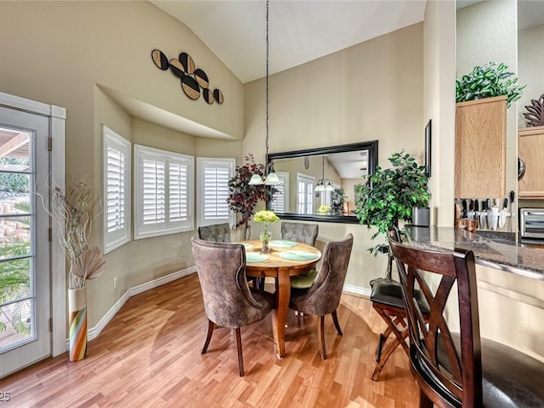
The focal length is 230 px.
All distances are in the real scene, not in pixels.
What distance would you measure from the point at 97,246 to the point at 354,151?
3435 mm

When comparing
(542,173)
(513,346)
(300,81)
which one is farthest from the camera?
(300,81)

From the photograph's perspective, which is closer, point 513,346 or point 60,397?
point 513,346

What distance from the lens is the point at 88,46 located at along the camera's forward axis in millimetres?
2141

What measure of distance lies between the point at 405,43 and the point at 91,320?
4.91 metres

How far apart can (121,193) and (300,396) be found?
2.91m

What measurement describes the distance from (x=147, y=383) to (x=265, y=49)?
14.3ft

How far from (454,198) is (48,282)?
3.56 m

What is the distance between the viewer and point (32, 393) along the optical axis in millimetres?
1576

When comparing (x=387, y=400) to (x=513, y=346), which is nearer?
(x=513, y=346)

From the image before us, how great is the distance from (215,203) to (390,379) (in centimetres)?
350

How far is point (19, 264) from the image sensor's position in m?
1.78

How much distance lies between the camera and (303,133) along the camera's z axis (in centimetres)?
390

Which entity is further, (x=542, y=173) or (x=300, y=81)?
(x=300, y=81)

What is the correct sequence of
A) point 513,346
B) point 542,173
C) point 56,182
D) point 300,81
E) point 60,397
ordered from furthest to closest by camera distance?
point 300,81, point 542,173, point 56,182, point 60,397, point 513,346

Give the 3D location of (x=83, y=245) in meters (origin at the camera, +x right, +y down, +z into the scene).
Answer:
(-1.67, 0.36, 1.96)

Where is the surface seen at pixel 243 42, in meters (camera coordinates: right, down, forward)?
(-0.46, -2.50, 3.56)

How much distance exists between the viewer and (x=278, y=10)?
2953 millimetres

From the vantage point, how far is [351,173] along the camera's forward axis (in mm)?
3494

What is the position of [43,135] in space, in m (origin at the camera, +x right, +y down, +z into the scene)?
(-1.94, -0.58, 1.87)

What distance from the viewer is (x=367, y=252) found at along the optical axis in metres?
3.37

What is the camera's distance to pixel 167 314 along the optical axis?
272 centimetres

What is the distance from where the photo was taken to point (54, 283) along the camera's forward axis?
76.4 inches
